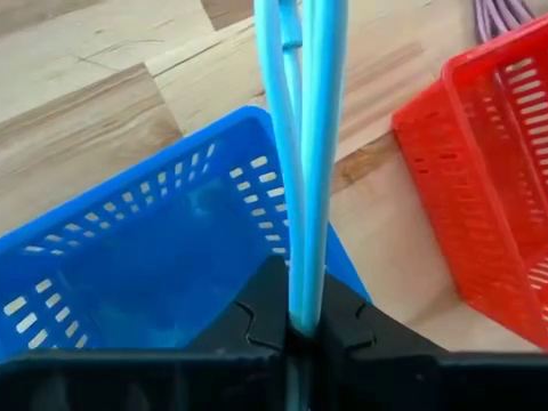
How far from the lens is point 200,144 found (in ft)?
0.428

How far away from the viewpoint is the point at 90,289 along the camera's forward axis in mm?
167

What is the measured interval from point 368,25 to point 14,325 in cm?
23.2

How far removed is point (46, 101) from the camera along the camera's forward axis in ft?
0.532

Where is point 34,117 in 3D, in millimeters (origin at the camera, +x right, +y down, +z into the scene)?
(-109, -40, 161)

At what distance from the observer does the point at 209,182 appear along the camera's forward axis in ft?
0.615

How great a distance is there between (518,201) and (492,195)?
0.097 metres

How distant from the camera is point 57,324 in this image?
0.484 ft

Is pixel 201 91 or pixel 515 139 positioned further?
pixel 515 139

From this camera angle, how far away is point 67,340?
0.492 ft

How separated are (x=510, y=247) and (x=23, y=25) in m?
0.243

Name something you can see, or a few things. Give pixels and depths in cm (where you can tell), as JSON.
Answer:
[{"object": "blue slotted plastic basket", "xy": [129, 268], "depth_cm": 17.5}, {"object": "light-blue cable", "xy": [307, 148]}]

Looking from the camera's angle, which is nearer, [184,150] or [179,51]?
[184,150]

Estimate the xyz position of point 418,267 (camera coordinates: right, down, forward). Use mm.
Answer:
(88, 38, 232)

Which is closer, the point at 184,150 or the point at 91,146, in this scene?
the point at 184,150

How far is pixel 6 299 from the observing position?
0.124 metres

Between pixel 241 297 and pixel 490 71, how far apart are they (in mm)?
240

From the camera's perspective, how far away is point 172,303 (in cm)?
18.2
